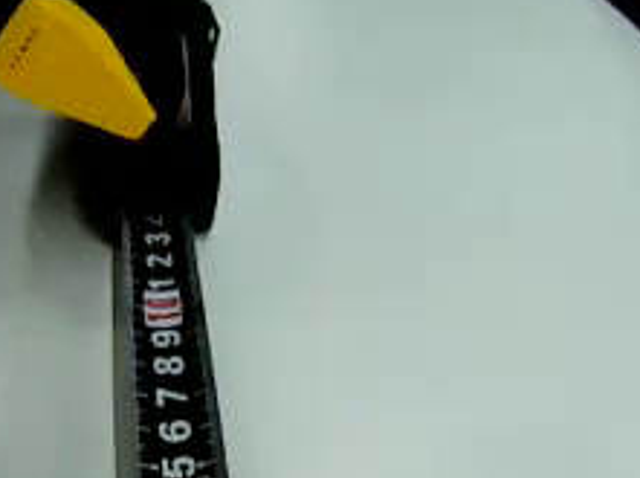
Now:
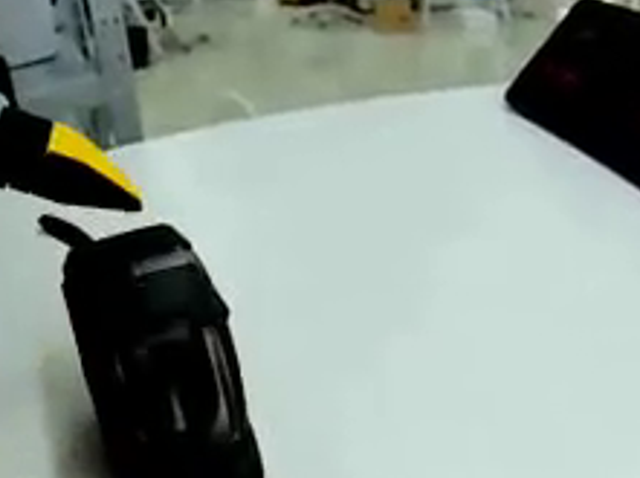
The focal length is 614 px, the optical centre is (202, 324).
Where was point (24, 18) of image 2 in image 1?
out of view
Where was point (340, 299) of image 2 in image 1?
[354, 87]
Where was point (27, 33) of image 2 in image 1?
out of view
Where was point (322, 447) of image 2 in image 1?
[287, 202]
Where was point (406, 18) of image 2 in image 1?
out of view
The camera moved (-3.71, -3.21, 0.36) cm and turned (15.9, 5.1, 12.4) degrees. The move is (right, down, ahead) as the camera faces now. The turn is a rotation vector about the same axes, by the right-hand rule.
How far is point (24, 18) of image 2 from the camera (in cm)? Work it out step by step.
Same point in image 1: out of view, so can't triangulate
Depth by eye ≈ 104.4 cm
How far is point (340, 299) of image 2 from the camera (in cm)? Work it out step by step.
Same point in image 1: (354, 87)
Lens distortion: too large to triangulate
Depth by eye ≈ 29.0 cm
